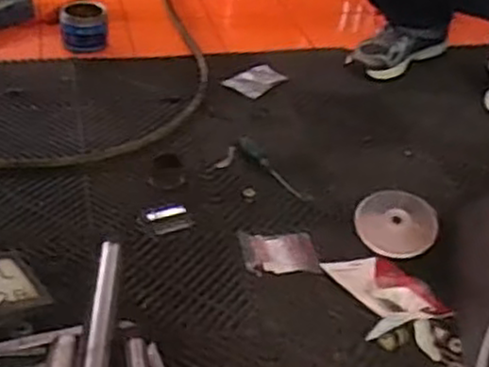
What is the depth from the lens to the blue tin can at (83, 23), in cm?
156.8
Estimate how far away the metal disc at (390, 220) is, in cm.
104.3
